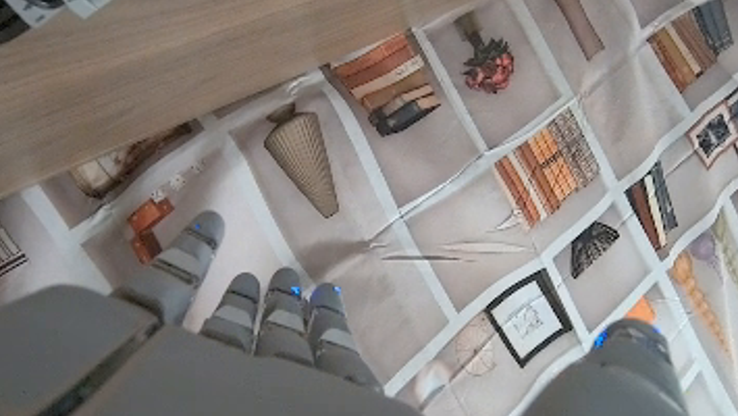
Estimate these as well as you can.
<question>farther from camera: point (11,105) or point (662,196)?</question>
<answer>point (662,196)</answer>
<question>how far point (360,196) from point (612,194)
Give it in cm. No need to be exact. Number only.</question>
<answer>42</answer>
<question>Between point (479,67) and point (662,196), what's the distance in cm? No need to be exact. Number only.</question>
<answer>38</answer>
